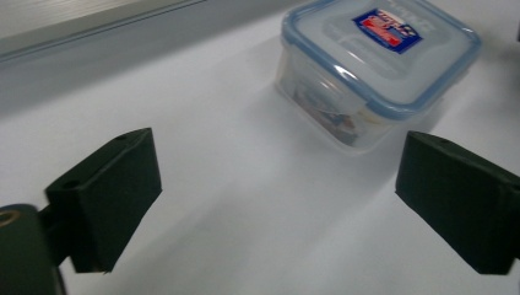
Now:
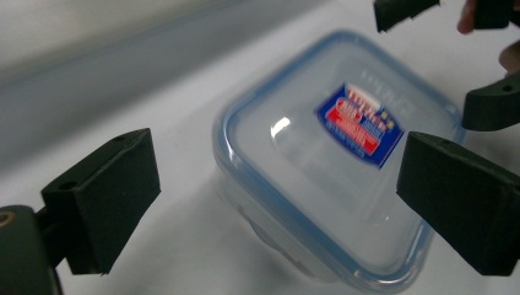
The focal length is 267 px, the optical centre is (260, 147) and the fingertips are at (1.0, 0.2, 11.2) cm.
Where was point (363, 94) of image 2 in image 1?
[391, 15]
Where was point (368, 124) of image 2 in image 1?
[394, 30]
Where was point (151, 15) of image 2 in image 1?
out of view
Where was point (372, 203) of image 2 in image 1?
[393, 70]
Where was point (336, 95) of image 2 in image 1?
[369, 13]
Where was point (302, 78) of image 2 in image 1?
[344, 2]
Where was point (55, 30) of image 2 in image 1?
out of view
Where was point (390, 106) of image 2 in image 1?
[413, 24]
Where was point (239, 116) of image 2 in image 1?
[300, 17]
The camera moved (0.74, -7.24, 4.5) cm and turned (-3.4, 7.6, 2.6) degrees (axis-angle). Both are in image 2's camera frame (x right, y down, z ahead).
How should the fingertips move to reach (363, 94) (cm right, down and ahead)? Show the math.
In image 1: (391, 15)
Lens distortion: small
With the camera's turn undone = (391, 15) rotated by (3.4, -7.6, -2.6) degrees = (347, -3)
Parallax in y = -3 - 94 = -97 px
Pixels from centre = -3 - 147 = -150 px
Depth = (focal length * move down - pixels from centre * move ahead) / parallax = (267 * (-7.24) - (-150) * 4.5) / (-97) = (-1933.08 - (-675)) / (-97) = -1258.08 / (-97) = 13.0 cm
Right of the camera = (x - centre x) * depth / focal length = (363 - 260) * 13.0 / 267 = 5.0 cm
Down from the camera = (y - centre y) * depth / focal length = (94 - 147) * 13.0 / 267 = -2.6 cm
Offset = (right, down, depth) - fingertips = (5.0, -2.6, 13.0) - (1.0, 0.2, 11.2) = (4.0, -2.8, 1.8) cm
Between the fingers? no
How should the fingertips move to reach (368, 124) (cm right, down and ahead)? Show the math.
In image 1: (394, 30)
Lens distortion: small
With the camera's turn undone = (394, 30) rotated by (3.4, -7.6, -2.6) degrees = (350, 13)
Parallax in y = 13 - 124 = -111 px
Pixels from centre = 13 - 147 = -134 px
Depth = (focal length * move down - pixels from centre * move ahead) / parallax = (267 * (-7.24) - (-134) * 4.5) / (-111) = (-1933.08 - (-603)) / (-111) = -1330.08 / (-111) = 12.0 cm
Right of the camera = (x - centre x) * depth / focal length = (368 - 260) * 12.0 / 267 = 4.9 cm
Down from the camera = (y - centre y) * depth / focal length = (124 - 147) * 12.0 / 267 = -1.0 cm
Offset = (right, down, depth) - fingertips = (4.9, -1.0, 12.0) - (1.0, 0.2, 11.2) = (3.9, -1.2, 0.8) cm
Between the fingers? maybe
